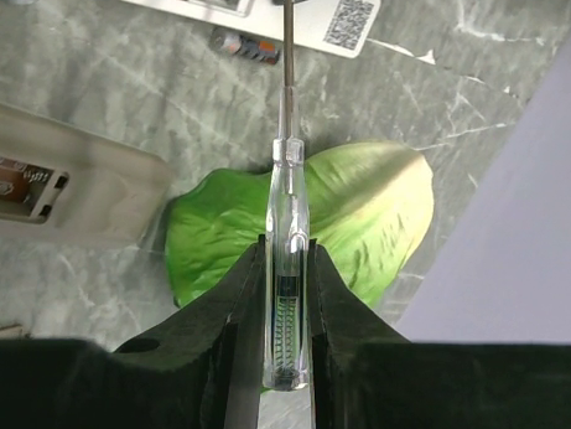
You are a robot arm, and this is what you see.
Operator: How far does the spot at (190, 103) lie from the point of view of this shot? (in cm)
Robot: 23.4 cm
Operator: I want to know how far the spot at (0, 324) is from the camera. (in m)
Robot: 0.232 m
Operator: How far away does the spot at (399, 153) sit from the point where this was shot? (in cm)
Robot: 29.7 cm
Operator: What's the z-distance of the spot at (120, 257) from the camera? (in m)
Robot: 0.261 m
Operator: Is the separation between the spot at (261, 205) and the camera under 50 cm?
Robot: yep
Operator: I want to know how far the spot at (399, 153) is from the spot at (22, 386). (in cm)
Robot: 28.2 cm
